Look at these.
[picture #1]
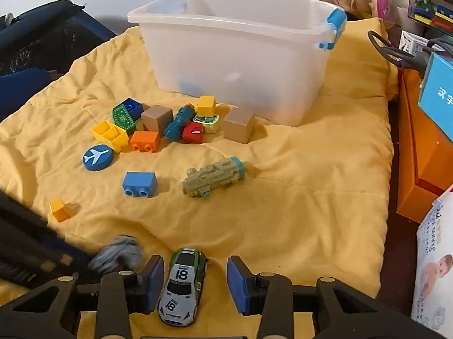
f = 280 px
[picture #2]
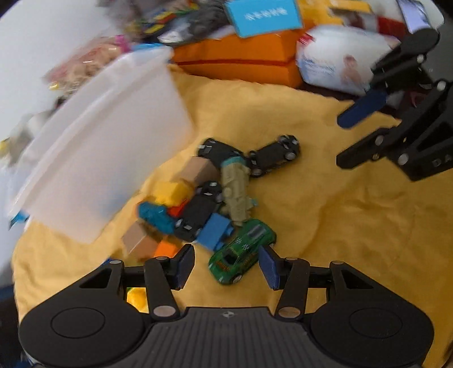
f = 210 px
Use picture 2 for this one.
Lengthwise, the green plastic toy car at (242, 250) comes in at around 6.1 cm.
